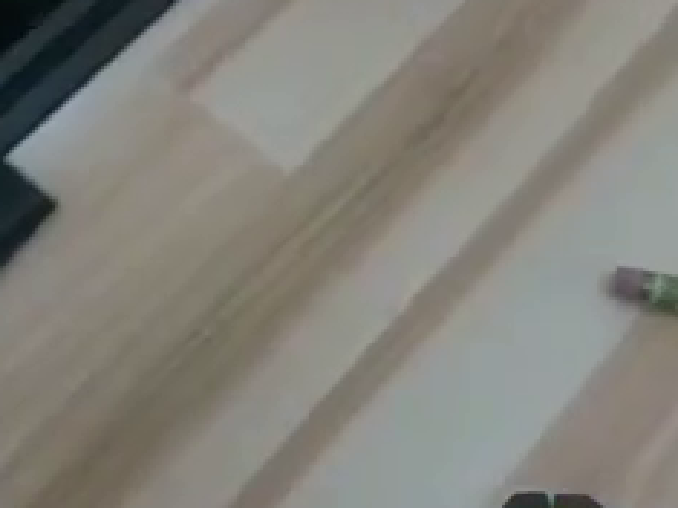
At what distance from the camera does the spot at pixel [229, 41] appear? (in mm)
253 millimeters
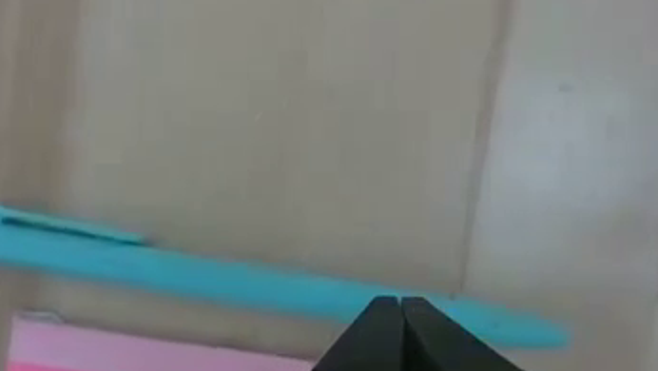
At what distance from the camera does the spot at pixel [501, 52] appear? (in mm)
138 millimeters
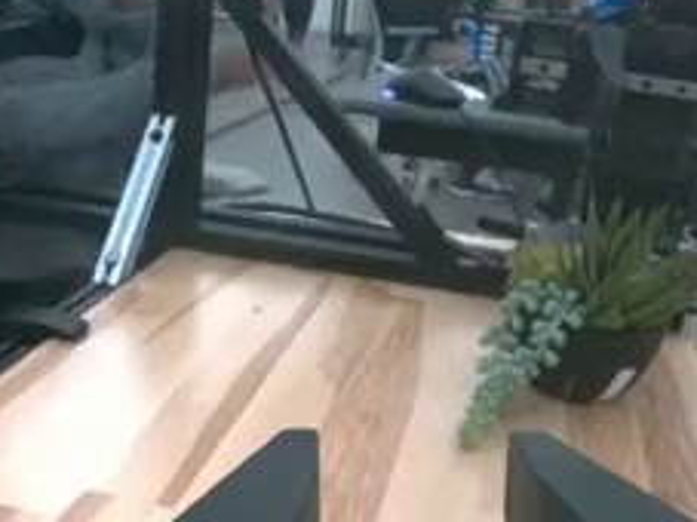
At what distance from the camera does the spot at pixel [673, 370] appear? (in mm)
687 millimeters
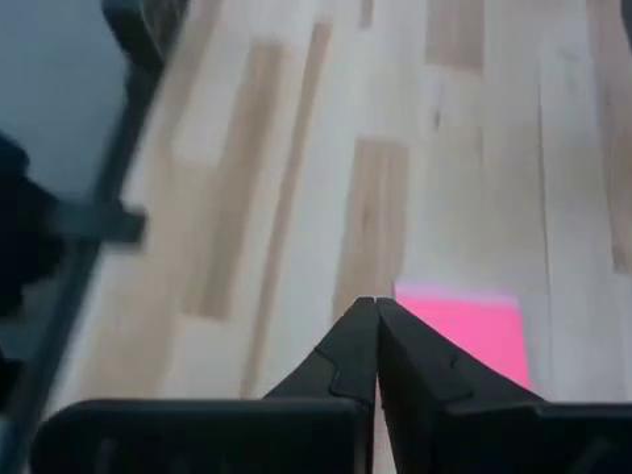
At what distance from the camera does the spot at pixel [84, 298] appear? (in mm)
256 millimeters
